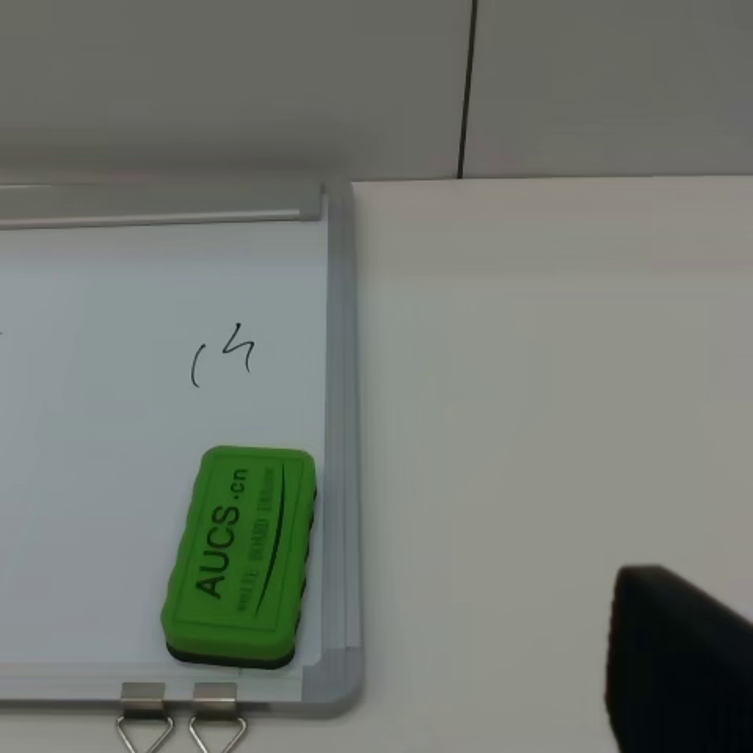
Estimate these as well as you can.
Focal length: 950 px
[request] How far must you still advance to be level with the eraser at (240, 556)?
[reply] ~25.7 centimeters
